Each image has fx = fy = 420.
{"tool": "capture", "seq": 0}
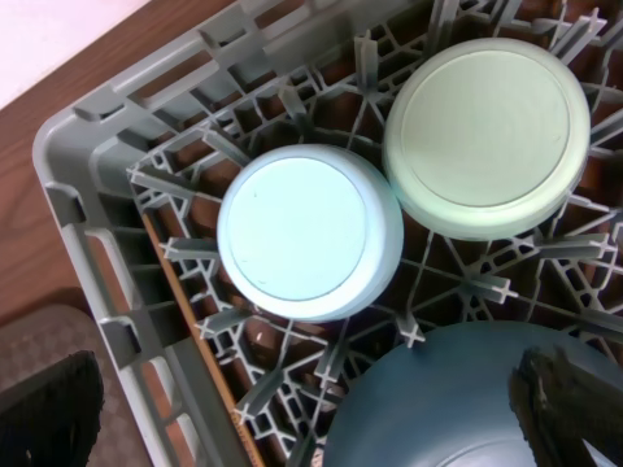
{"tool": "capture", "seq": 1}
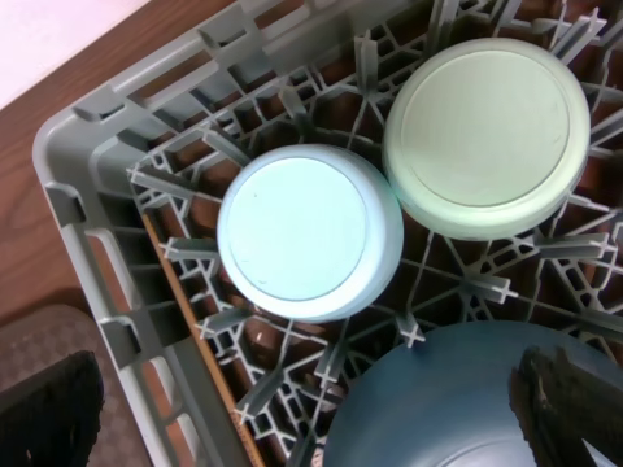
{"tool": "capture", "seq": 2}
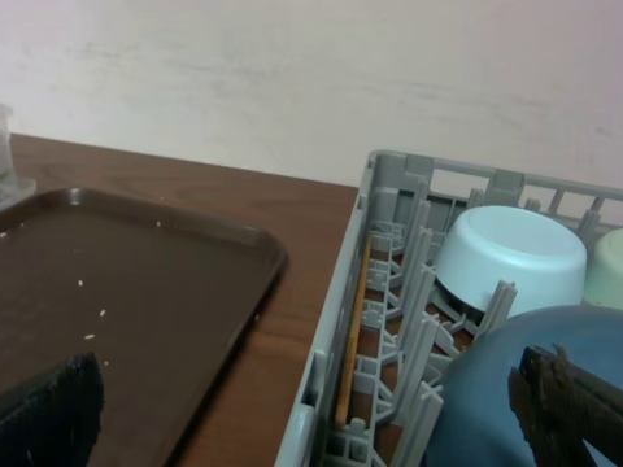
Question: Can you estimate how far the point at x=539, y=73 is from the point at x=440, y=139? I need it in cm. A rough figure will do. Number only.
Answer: 14

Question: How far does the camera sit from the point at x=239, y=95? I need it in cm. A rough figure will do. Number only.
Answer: 59

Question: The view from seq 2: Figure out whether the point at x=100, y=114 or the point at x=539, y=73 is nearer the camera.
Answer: point at x=539, y=73

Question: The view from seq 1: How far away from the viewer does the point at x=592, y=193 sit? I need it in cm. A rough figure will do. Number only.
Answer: 30

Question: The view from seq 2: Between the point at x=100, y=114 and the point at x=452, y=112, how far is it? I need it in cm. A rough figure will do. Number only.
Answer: 51

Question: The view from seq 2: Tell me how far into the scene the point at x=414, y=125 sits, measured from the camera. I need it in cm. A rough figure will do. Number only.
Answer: 57

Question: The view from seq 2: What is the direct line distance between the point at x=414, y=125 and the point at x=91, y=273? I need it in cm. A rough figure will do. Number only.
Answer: 43

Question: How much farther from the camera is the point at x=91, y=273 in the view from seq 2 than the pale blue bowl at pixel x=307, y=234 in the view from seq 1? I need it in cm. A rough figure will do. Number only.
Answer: 14

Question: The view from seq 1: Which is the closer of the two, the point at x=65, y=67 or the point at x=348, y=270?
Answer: point at x=348, y=270

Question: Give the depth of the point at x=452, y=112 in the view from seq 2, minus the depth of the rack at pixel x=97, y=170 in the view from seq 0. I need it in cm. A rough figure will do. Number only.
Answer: 25

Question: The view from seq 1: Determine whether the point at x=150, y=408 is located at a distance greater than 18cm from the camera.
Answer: yes

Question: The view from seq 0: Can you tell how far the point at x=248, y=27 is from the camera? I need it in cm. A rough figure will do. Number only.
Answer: 26

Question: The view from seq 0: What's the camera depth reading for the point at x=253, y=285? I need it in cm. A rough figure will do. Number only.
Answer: 24

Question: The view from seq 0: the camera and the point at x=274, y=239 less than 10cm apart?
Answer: no

